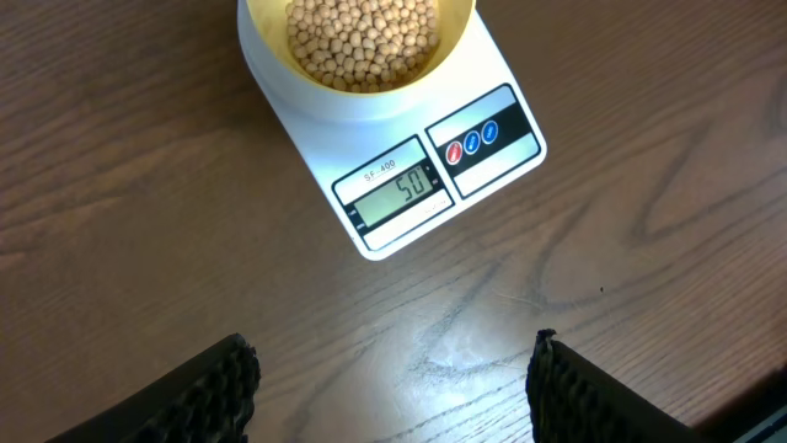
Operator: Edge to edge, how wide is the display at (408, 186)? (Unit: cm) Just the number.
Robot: 2.0
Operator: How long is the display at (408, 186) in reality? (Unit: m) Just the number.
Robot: 0.052
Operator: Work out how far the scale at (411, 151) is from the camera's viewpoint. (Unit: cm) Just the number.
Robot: 26.8
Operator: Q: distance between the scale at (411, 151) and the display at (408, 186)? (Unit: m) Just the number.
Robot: 0.023
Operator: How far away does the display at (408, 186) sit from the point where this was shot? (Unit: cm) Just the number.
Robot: 27.2
